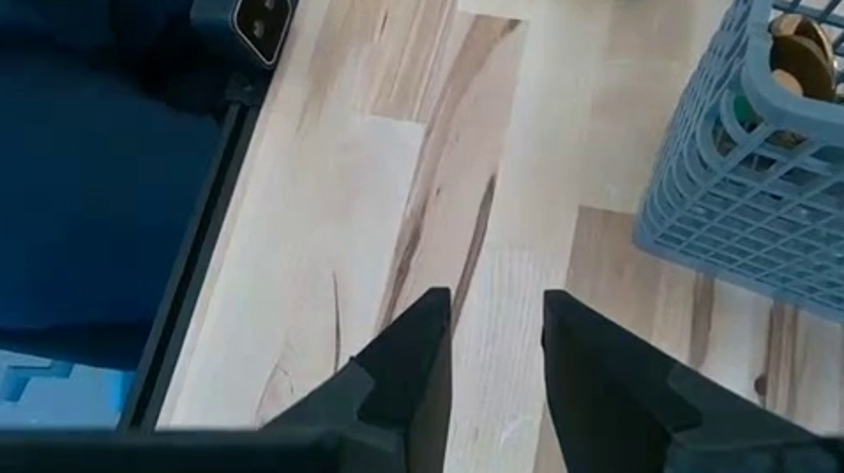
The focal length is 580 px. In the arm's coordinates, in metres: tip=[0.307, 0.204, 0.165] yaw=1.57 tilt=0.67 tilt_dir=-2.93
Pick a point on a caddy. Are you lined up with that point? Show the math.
Caddy: pixel (839, 203)
Where the gripper would land if lowered vertically: (529, 361)
Gap right in the image ≈ 0.088 m
Gap up in the image ≈ 0.035 m
Image right, in the arm's axes = (cos(yaw), sin(yaw)) = (cos(1.57), sin(1.57)) = (0.001, 1.000)
Image up, in the arm's axes = (-sin(yaw), cos(yaw)) = (-1.000, 0.001)
Move = gap right * image right + gap up * image up = 0.088 * (0.001, 1.000) + 0.035 * (-1.000, 0.001) = (-0.035, 0.088) m
Target = tip + move = (0.307, 0.204) + (-0.035, 0.088) = (0.272, 0.292) m
Distance to move = sqrt((-0.035)^2 + 0.088^2) = 0.095 m
Lined up (within 0.02 m)? 0.095 >= 0.02, so no
